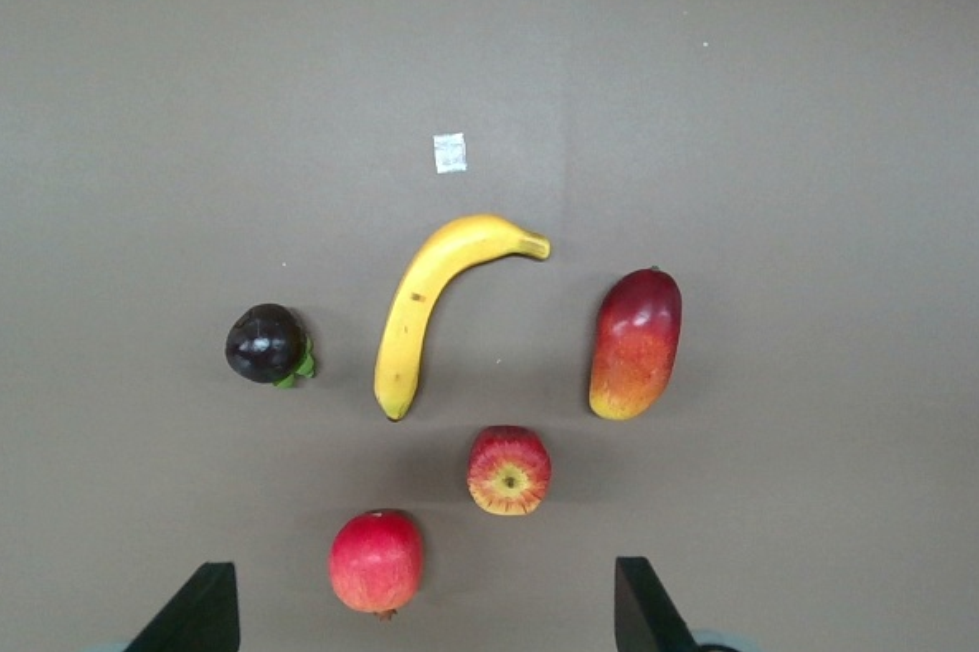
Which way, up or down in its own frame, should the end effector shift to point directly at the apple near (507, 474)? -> Shift down.
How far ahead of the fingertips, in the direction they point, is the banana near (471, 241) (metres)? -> Around 0.337 metres forward.
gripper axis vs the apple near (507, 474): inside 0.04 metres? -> no
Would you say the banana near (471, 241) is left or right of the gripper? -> I'm going with right.
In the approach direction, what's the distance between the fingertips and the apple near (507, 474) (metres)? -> 0.318 metres in the pointing direction.
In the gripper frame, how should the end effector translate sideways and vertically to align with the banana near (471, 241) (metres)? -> Go 0.010 metres right and 0.102 metres up.
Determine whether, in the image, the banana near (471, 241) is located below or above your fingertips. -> In the image, the banana near (471, 241) is above the fingertips.
